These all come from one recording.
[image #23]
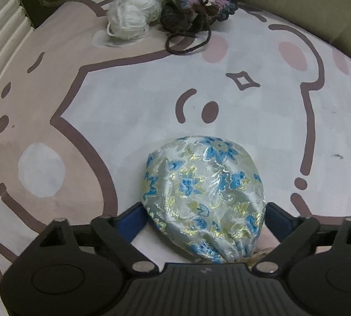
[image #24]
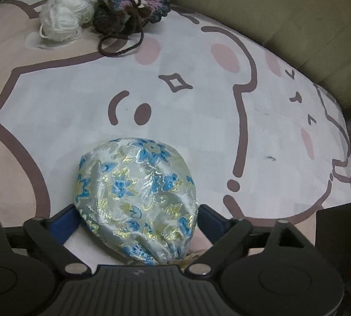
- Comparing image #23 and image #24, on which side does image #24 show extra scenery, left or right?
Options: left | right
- right
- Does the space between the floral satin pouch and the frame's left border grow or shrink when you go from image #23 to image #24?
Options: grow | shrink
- shrink
